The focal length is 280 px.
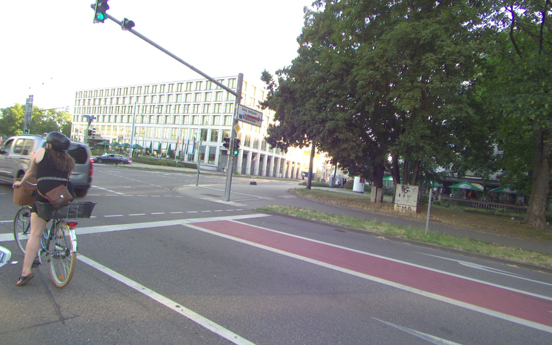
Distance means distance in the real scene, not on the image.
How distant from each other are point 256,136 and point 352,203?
60601 millimetres

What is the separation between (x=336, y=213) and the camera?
14.4 metres

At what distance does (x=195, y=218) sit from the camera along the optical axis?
8790 mm

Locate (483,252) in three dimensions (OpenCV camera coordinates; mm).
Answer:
(6194, 2093, 8538)

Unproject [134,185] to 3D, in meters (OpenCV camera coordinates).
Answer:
(-8.34, 0.28, 16.53)

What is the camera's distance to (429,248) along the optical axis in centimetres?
901

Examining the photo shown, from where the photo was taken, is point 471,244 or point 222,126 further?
point 222,126

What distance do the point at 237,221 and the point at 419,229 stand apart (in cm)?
687

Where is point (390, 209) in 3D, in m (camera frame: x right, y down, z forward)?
(6.46, 1.60, 16.15)

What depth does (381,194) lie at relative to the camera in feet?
63.1

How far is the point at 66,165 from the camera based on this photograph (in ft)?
11.0

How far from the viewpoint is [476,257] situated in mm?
8347

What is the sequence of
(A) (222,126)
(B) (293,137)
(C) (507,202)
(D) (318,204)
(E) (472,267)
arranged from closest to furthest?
1. (E) (472,267)
2. (D) (318,204)
3. (B) (293,137)
4. (C) (507,202)
5. (A) (222,126)

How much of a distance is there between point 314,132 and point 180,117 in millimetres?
71475

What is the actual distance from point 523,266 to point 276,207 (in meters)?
9.34

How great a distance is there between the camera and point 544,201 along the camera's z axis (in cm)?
1409

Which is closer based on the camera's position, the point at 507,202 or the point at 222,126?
the point at 507,202

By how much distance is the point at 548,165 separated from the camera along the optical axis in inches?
544

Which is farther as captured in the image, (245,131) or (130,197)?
(245,131)

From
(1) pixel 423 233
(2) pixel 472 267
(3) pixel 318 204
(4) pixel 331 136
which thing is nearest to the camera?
(2) pixel 472 267

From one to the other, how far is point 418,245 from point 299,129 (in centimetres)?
945

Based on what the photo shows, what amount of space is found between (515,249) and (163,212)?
40.0ft

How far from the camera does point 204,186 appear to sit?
71.6ft
